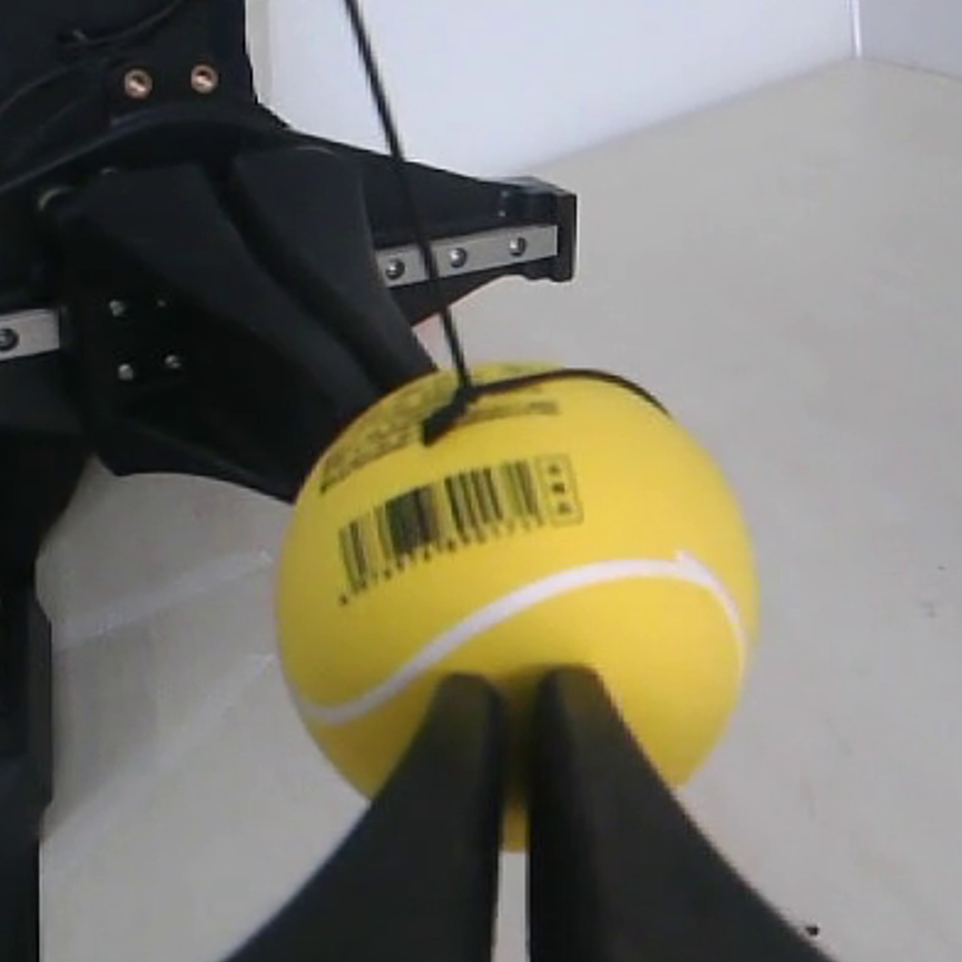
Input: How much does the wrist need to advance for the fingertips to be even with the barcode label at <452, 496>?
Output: 0.9 cm.
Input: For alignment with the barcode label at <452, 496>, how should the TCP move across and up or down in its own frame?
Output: 0.6 cm to the left, 2.5 cm up.
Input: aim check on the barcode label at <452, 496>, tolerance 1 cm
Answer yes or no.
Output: No.
